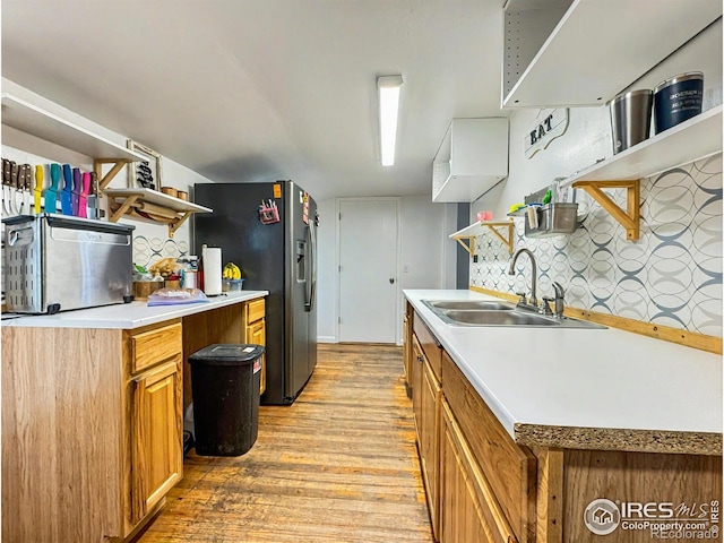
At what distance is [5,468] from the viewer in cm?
124

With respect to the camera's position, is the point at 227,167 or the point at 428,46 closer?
the point at 428,46

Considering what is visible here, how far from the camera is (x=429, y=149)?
283 centimetres

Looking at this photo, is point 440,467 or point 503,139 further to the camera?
point 503,139

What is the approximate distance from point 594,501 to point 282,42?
1802 mm

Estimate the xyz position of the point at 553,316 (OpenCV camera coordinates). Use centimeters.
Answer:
(88, 21, 150)

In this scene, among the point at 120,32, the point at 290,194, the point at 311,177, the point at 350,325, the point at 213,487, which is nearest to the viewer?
the point at 120,32

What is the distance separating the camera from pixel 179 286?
2.12 m

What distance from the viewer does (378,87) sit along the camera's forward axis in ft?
5.84

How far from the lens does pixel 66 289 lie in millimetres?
1394

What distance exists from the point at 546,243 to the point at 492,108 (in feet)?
3.29

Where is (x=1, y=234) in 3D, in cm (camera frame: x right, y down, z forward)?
(-156, -16, 142)

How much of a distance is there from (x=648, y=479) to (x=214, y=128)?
2.59m

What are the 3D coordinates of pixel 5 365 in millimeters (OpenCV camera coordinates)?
(-1341, 355, 1227)

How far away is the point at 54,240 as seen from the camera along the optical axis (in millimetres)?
1362

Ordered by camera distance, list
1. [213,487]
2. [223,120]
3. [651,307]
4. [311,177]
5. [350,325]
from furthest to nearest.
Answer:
[350,325], [311,177], [223,120], [213,487], [651,307]

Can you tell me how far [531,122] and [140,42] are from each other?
2.08m

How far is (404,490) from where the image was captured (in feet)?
5.38

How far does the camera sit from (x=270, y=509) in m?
1.50

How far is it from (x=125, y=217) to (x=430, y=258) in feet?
11.5

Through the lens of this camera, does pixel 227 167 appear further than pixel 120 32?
Yes

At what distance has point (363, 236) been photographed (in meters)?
4.69

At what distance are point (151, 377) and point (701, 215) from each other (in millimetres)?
1944
